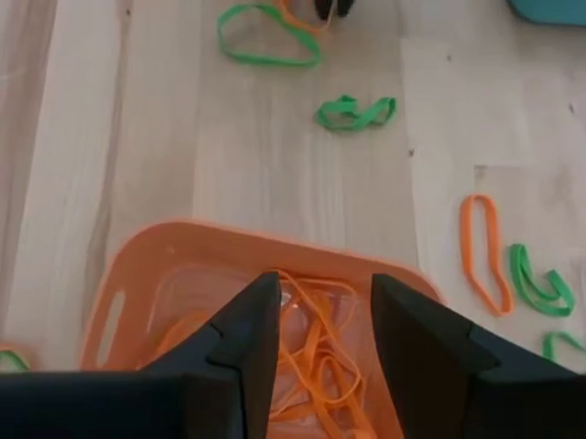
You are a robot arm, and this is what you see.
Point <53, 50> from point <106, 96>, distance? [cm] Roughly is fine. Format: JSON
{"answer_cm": 5}
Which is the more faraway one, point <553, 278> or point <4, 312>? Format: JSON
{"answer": "point <553, 278>"}
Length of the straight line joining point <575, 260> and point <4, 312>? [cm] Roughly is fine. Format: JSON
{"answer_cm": 35}
